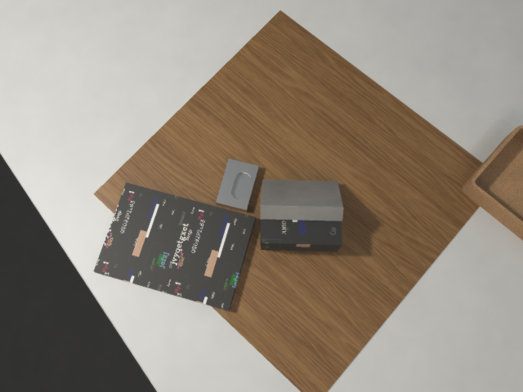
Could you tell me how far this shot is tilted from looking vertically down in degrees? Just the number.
15

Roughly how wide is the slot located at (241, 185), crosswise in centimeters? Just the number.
2.1

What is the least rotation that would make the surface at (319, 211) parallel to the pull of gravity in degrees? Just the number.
48

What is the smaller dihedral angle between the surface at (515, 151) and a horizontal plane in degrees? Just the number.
0

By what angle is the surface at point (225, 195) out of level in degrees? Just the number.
0

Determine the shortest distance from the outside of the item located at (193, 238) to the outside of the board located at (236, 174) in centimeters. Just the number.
0.5

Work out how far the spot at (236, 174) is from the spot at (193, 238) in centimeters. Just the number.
10.1

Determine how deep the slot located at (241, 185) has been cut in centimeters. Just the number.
0.6

